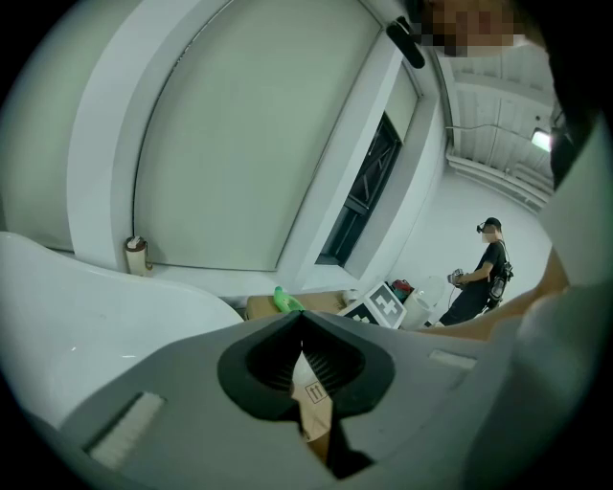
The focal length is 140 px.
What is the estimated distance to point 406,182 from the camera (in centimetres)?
113.1

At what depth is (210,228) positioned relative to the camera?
0.60 m

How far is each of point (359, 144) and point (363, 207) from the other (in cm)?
80.8

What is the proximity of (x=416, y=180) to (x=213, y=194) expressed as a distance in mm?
1657

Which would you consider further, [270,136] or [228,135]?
[270,136]

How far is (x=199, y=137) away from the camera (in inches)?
16.04

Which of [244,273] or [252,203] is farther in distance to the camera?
[244,273]

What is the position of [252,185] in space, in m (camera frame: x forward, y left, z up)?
(0.623, 0.245, 0.268)

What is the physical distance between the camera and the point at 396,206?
1203mm

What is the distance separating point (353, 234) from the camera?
58.71 inches

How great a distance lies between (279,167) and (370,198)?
1050 mm

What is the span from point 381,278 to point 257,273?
1.83 meters

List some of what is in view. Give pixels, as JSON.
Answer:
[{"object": "person", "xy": [481, 273]}]

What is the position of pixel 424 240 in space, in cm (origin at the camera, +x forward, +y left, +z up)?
(209.4, -207.4, 3.6)

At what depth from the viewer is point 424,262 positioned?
2.07 metres

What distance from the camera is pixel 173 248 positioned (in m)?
0.54

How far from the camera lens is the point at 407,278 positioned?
223.4cm

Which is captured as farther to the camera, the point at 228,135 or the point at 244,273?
the point at 244,273
